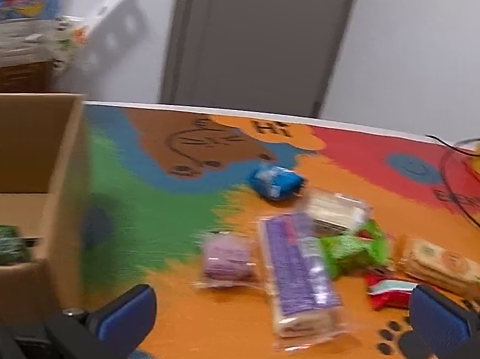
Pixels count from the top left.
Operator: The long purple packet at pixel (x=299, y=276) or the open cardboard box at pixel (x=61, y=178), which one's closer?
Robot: Looks like the open cardboard box.
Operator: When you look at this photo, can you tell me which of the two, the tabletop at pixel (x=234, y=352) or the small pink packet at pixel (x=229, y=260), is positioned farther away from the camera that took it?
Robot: The small pink packet is deeper.
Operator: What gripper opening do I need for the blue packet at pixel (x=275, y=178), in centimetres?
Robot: It measures about 3.6 centimetres.
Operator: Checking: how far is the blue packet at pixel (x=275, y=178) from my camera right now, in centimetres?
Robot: Approximately 39.4 centimetres.
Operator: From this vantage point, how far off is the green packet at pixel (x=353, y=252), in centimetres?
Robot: Looks like 32.4 centimetres.
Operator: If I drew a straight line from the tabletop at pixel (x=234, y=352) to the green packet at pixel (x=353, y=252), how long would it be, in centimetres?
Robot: 12.9 centimetres or so.
